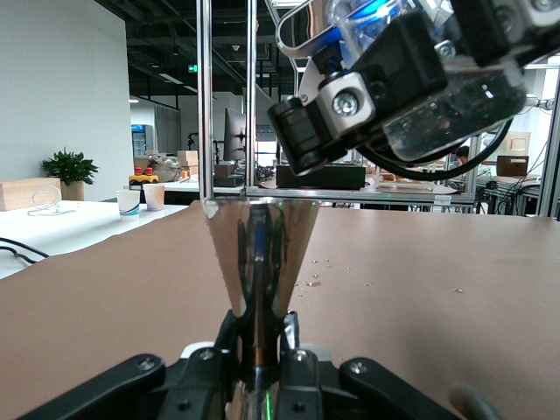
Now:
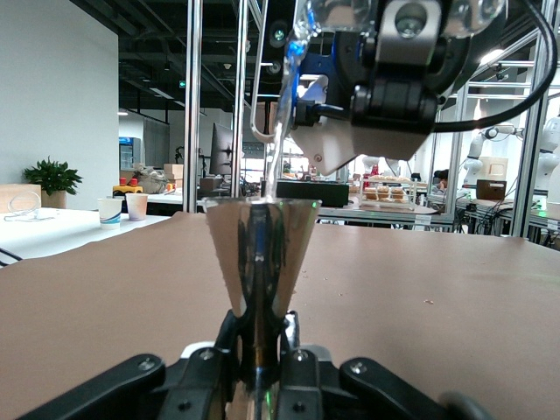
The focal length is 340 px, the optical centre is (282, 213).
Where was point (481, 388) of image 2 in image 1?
[524, 385]
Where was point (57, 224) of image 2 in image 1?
[78, 217]
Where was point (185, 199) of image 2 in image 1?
[201, 187]
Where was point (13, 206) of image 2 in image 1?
[35, 200]
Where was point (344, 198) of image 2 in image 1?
[360, 180]
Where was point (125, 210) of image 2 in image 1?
[143, 200]
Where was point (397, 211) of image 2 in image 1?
[415, 192]
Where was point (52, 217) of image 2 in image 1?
[73, 210]
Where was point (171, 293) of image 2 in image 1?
[196, 288]
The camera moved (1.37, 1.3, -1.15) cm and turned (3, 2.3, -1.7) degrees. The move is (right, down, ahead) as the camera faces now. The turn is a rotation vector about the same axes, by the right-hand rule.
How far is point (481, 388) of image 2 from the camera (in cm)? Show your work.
In image 1: (524, 385)
Lens distortion: small
With the camera's turn undone = (524, 385) rotated by (-3, -2.3, 1.7) degrees = (505, 410)
Parallax in x = 505 - 481 = 24 px
Pixels from centre = 505 - 282 = 223 px
Depth = (focal length * move right - pixels from centre * move ahead) / parallax = (340 * 1.37 - 223 * (-1.15)) / 24 = (465.8 - (-256.45)) / 24 = 722.25 / 24 = 30.1 cm
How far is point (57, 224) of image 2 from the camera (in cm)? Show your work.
In image 1: (78, 217)
Lens distortion: small
With the camera's turn undone = (78, 217) rotated by (-3, -2.3, 1.7) degrees = (58, 229)
Parallax in y = 229 - 224 = 5 px, too small to triangulate
Depth by eye: about 98.7 cm
